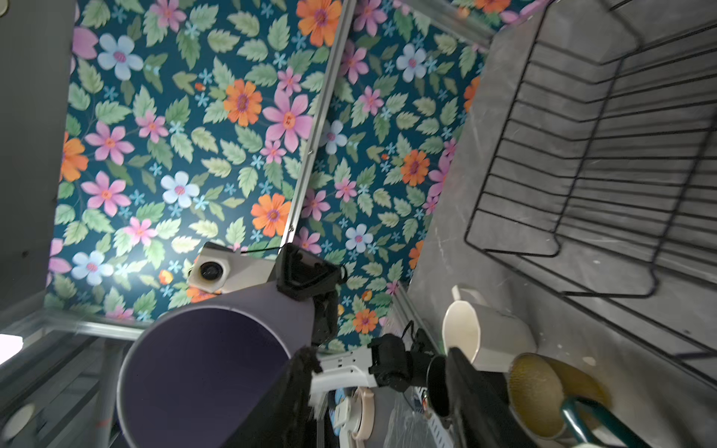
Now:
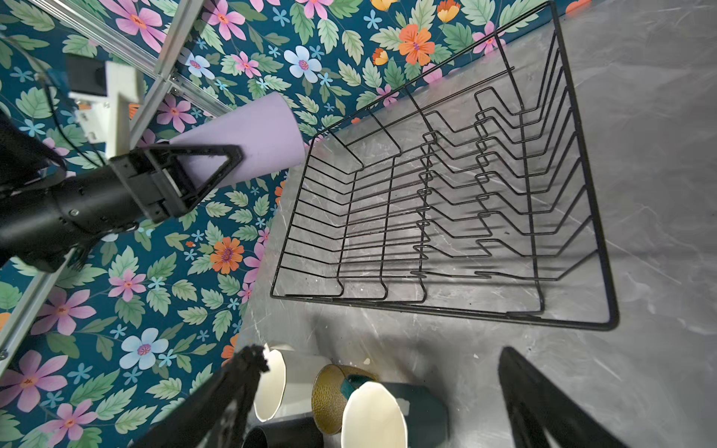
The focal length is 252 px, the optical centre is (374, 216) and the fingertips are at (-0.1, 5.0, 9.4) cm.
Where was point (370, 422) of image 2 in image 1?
out of view
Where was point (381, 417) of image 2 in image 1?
out of view
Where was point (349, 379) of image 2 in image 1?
[576, 401]
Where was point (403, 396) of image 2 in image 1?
out of view
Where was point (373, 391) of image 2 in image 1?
out of view
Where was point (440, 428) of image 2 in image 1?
out of view
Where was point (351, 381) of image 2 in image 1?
[579, 405]
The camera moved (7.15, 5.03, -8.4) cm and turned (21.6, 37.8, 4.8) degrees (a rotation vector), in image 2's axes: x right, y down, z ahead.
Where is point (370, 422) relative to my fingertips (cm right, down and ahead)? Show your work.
In image 1: out of view, so can't triangulate
Depth ≈ 27.6 cm
Right of the camera ≈ -0.6 cm
Down from the camera ≈ 21.3 cm
From the fingertips = (right, down, depth) − fingertips = (-0.6, 21.3, 27.6) − (-0.1, 5.0, 9.4) = (-0.5, 16.3, 18.2) cm
Between the fingers? no
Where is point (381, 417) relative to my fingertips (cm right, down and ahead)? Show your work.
In image 1: out of view, so can't triangulate
Depth ≈ 27.9 cm
Right of the camera ≈ 0.7 cm
Down from the camera ≈ 21.1 cm
From the fingertips = (right, down, depth) − fingertips = (0.7, 21.1, 27.9) − (-0.1, 5.0, 9.4) = (0.8, 16.1, 18.5) cm
Between the fingers? no
